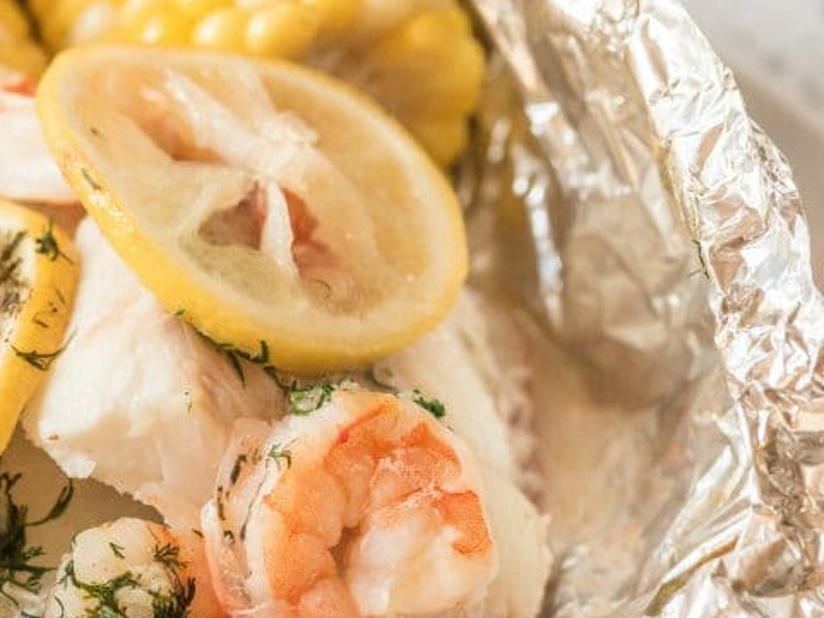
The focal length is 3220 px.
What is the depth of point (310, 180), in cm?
43.2
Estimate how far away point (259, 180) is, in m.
0.432
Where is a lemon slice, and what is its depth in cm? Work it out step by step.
Position in the image: (261, 201)
Endpoints: (43, 77), (449, 307)
Apparent size = sqrt((449 - 43)**2 + (307 - 77)**2) = 467 px
Physical size ~ 6.3 cm
Depth = focal length * physical size / apparent size = 3220 * 6.3 / 467 = 43.4 cm
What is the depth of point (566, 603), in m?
0.438
